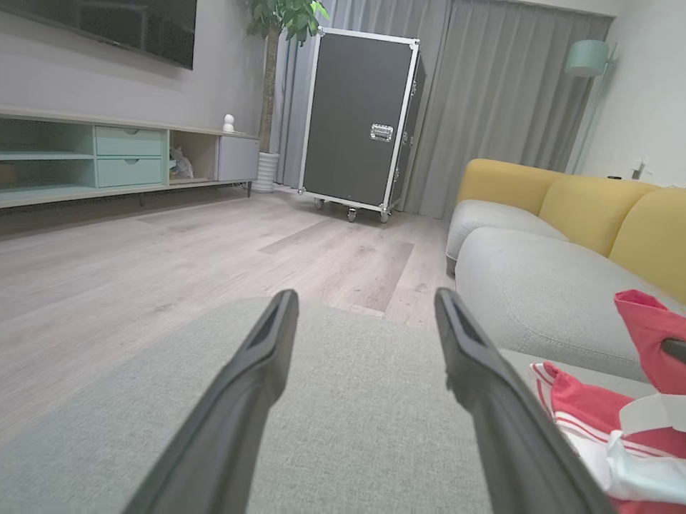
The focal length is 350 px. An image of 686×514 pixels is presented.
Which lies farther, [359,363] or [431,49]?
[431,49]

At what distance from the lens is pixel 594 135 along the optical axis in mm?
2702

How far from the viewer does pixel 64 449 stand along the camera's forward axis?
228mm

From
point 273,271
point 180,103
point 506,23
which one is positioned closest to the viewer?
point 273,271

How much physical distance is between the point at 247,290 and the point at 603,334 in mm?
1115

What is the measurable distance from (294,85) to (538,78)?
2.324 metres

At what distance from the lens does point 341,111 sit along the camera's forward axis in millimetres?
2562

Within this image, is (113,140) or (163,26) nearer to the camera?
(113,140)

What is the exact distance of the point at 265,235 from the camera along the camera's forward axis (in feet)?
6.665

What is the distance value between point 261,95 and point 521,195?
249.4 centimetres

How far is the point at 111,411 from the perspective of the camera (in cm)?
26.4

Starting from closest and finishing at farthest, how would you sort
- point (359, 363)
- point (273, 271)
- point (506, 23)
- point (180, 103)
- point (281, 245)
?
point (359, 363) < point (273, 271) < point (281, 245) < point (180, 103) < point (506, 23)

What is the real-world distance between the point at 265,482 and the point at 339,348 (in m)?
0.174

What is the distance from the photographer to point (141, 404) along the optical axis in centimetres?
27.5

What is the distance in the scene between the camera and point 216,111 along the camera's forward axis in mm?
2853

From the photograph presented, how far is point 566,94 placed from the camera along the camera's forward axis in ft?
10.128

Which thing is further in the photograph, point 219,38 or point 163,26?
point 219,38

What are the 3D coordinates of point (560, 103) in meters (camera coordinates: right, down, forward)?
(2.002, -1.417, 3.116)

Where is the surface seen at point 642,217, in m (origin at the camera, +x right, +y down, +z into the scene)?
(1.173, -0.158, 1.281)

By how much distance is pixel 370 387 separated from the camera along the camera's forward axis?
1.052 ft

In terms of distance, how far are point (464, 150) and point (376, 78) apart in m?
1.376

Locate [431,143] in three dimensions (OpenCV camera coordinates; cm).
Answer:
(88.8, -112.8, 348.1)

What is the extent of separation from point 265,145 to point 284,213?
962 millimetres
